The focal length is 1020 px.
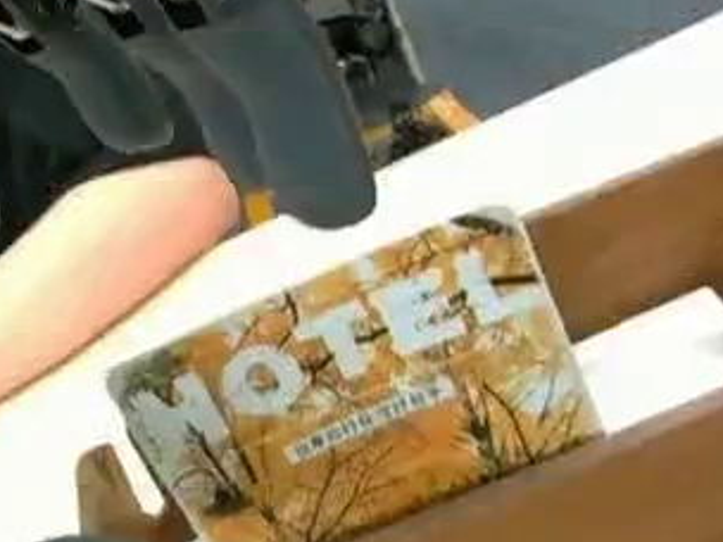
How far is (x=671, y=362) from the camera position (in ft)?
0.484

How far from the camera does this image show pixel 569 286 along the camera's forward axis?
16.0 centimetres

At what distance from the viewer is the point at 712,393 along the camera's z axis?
0.137 m

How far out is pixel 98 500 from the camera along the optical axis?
6.12 inches

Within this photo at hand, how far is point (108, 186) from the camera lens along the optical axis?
527 mm

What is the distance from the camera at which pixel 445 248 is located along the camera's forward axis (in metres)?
0.125

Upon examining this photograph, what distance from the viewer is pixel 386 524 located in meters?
0.142

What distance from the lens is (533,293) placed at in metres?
0.130

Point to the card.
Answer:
(355, 388)
